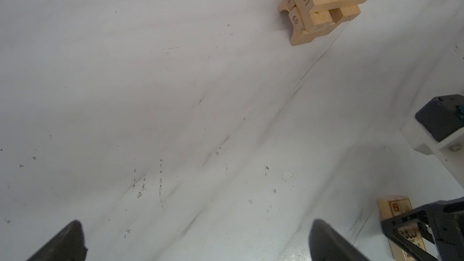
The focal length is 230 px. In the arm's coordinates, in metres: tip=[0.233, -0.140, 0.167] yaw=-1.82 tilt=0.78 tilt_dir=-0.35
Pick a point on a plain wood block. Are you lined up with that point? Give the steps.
Plain wood block: pixel (343, 15)
Going straight down, the gripper lands at: (180, 203)
Error right in the picture ~ 0.180 m
Error up in the picture ~ 0.189 m
Picture right, in the arm's axes = (cos(yaw), sin(yaw)) = (cos(-1.82), sin(-1.82)) = (-0.247, -0.969)
Picture up, in the arm's axes = (-sin(yaw), cos(yaw)) = (0.969, -0.247)
Move = error right * picture right + error up * picture up = 0.180 * (-0.247, -0.969) + 0.189 * (0.969, -0.247) = (0.139, -0.221) m
New position = tip + move = (0.233, -0.140) + (0.139, -0.221) = (0.372, -0.361) m
Distance to move = sqrt(0.139**2 + (-0.221)**2) = 0.261 m
Lined up (within 0.02 m)? 0.261 >= 0.02, so no
